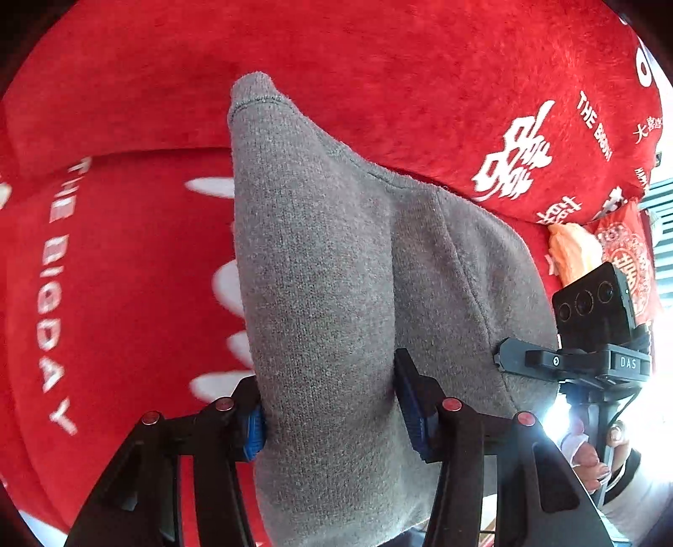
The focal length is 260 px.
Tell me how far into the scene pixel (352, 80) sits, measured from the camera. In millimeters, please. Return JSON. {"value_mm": 151}
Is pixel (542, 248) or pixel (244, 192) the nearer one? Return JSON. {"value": "pixel (244, 192)"}
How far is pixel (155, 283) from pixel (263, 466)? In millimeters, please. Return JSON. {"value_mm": 176}
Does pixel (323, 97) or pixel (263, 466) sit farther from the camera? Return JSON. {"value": "pixel (323, 97)"}
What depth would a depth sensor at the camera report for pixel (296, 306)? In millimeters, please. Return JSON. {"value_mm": 85}
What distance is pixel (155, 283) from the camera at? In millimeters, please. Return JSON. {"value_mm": 180}
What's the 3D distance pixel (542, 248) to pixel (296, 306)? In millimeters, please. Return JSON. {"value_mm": 653}
